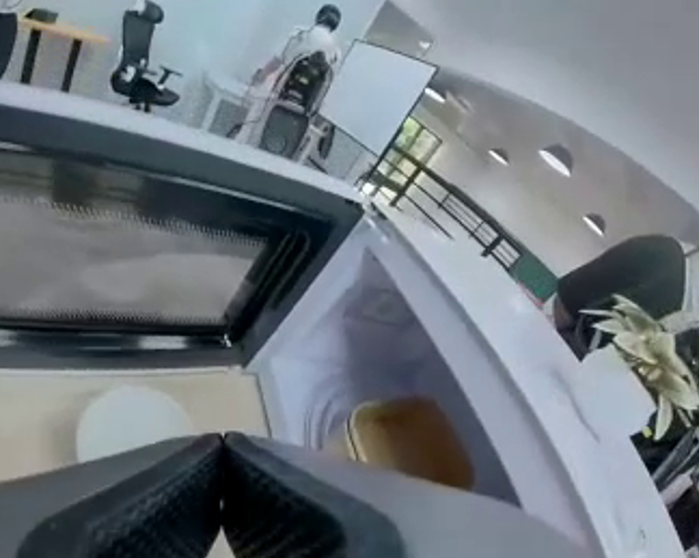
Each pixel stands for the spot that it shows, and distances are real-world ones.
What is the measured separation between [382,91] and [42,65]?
128.65 inches

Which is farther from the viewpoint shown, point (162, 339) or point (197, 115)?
point (197, 115)

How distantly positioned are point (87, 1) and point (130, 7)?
1.375ft

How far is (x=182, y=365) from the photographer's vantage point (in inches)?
13.50

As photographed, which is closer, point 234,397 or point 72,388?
point 72,388

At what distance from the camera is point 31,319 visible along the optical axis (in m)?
0.20

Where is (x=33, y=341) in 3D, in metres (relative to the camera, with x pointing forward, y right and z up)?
(0.210, -0.292, -0.063)

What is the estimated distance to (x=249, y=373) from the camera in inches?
16.50

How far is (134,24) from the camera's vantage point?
2.05 metres

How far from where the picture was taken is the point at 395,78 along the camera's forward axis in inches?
109.29

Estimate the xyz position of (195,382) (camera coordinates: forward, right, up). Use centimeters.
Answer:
(35.3, -17.9, -12.9)

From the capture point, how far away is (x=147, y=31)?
2173 millimetres

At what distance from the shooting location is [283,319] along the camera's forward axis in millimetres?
383

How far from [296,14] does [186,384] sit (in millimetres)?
3863

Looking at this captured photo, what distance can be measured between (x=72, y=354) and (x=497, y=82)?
4.18 metres

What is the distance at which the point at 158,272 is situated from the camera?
258mm

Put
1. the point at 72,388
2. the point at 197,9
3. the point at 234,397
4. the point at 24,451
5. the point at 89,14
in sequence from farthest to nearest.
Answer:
the point at 197,9 > the point at 89,14 > the point at 234,397 > the point at 72,388 > the point at 24,451
